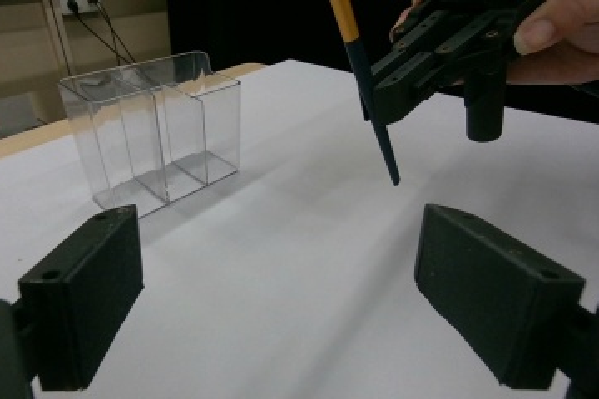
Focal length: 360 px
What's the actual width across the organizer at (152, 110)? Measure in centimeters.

Just about 13.0 centimetres.

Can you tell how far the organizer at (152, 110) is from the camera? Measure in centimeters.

About 25.1 centimetres.

